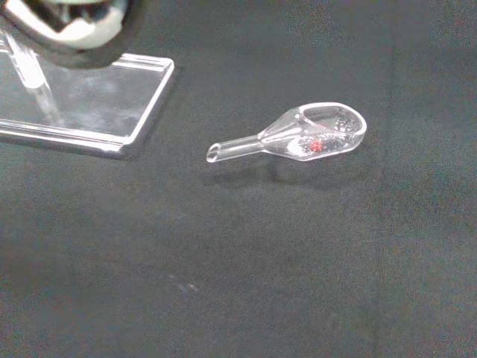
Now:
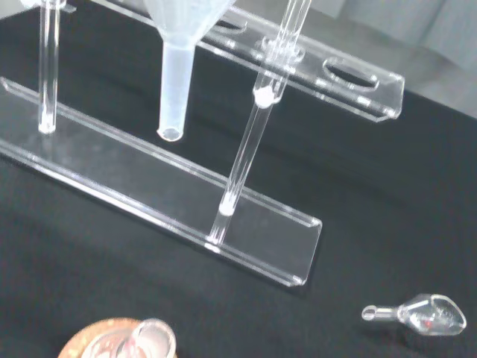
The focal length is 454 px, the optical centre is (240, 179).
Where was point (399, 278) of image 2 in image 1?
[283, 99]
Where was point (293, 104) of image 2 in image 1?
out of view
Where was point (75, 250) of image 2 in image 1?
out of view
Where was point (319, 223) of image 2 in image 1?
[170, 63]
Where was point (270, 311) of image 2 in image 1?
[80, 187]
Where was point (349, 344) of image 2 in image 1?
[189, 199]
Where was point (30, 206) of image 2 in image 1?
out of view
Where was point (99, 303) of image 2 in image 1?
out of view
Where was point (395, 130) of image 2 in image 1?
out of view
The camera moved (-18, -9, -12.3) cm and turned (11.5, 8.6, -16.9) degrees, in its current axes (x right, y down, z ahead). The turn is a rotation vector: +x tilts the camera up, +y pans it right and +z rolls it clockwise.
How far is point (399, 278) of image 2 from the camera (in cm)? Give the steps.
In image 1: (283, 99)
Lens distortion: small
Without the rotation = (283, 99) rotated by (-11.5, -8.6, 16.9) degrees = (223, 196)
Parallax in x = 223 − 399 = -176 px
Pixels from centre = 223 − 240 = -17 px
Depth = (focal length × move right − pixels from centre × move ahead) / parallax = (454 × (-18) − (-17) × (-12.3)) / (-176) = (-8172 − 209.1) / (-176) = -8381.1 / (-176) = 47.6 cm
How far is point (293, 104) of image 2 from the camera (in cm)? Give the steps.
In image 1: out of view, so can't triangulate
Depth by eye ≈ 70.6 cm
